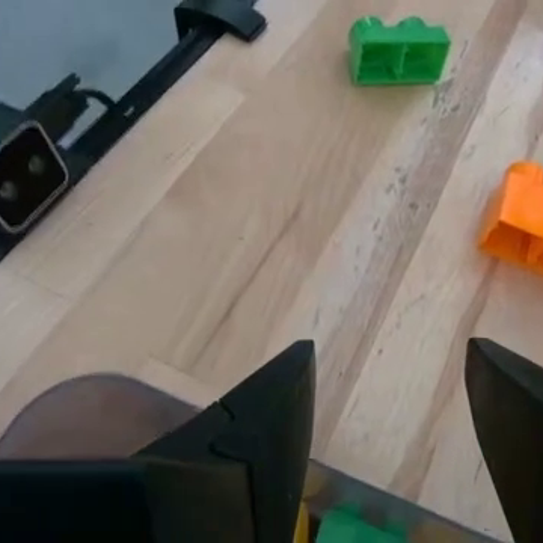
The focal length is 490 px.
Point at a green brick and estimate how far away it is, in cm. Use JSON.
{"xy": [397, 53], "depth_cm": 32.7}
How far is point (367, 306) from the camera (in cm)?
26.2
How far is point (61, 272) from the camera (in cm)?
24.3
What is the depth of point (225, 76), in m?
0.324
